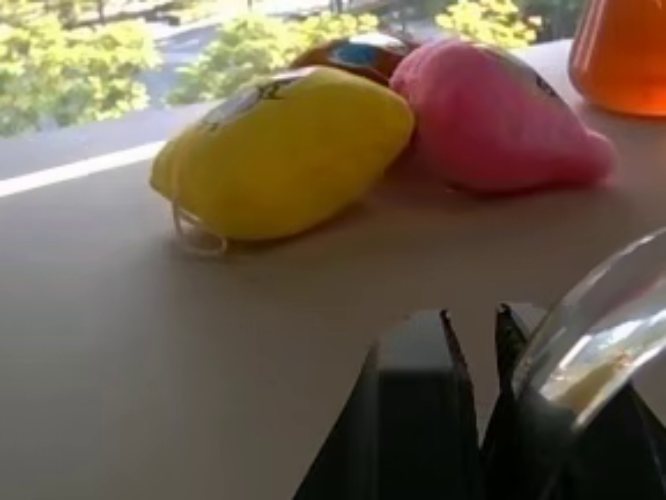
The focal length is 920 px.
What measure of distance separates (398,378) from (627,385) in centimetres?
2.0

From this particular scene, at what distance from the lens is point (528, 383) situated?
78mm

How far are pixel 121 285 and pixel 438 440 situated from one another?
0.311 meters

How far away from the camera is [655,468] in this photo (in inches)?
2.71

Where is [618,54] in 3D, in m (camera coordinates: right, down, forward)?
(0.157, -0.108, 0.497)

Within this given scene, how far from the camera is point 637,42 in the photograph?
489 mm

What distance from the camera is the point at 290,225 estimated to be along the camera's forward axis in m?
0.376

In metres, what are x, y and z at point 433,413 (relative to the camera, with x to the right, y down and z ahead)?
(0.008, 0.013, 0.072)

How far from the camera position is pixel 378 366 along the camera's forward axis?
7.8 centimetres

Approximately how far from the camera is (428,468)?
0.067 metres

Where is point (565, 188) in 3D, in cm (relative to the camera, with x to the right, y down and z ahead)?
(10.9, -2.9, 42.4)

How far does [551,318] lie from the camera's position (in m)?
0.085

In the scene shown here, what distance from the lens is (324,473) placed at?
0.072m

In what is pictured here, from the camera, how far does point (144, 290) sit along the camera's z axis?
362 mm
